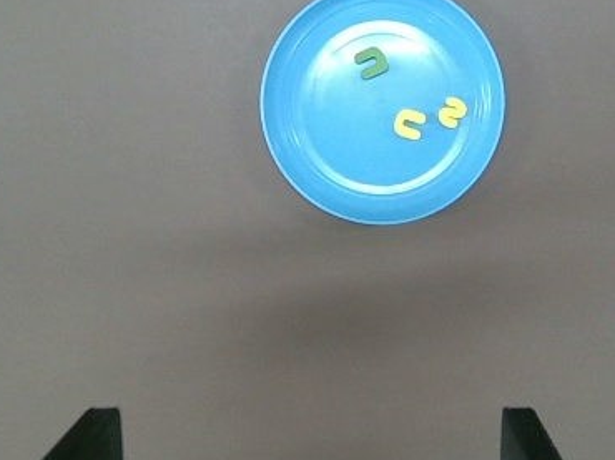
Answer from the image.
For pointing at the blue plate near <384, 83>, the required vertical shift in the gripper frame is up.
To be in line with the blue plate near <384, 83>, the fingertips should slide 3.5 centimeters to the right.
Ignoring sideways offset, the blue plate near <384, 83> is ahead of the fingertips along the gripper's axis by 38.1 centimeters.
